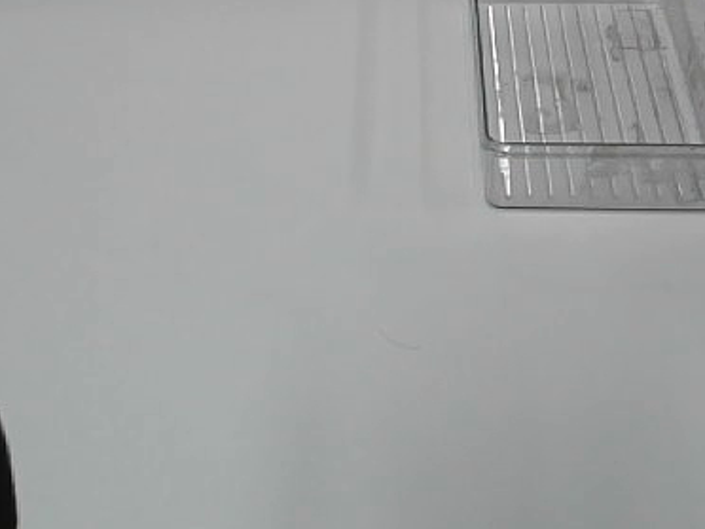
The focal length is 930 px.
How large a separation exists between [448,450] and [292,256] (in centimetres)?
12.5

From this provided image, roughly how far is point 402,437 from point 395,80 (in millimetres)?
228

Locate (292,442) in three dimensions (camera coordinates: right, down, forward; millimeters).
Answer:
(-25, 74, 396)

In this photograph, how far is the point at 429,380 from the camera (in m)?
0.413

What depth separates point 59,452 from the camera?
39.6 centimetres

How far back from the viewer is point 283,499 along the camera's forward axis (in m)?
0.380

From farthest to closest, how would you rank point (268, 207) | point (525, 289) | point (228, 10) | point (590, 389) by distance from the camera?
point (228, 10) > point (268, 207) > point (525, 289) > point (590, 389)

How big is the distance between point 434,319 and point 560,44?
21.9 centimetres

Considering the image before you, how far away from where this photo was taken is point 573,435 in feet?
1.297

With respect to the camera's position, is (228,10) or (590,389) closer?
(590,389)

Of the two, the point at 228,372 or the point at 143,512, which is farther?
the point at 228,372

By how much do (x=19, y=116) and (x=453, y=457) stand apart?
12.12 inches

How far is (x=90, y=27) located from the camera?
57.2 cm

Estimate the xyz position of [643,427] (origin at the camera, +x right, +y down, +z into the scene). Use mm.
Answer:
(123, 69, 397)

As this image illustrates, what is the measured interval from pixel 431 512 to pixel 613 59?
1.001ft

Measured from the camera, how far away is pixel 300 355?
42.3cm

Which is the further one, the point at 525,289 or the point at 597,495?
the point at 525,289

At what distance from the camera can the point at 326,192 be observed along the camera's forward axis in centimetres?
48.4

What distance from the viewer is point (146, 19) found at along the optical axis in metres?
0.575

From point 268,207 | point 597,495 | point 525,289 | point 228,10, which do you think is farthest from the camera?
point 228,10

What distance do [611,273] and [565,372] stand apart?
2.48 inches

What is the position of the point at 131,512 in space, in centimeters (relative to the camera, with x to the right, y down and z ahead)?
(-8.7, 9.8, 37.9)

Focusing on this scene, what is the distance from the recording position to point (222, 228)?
0.470 m
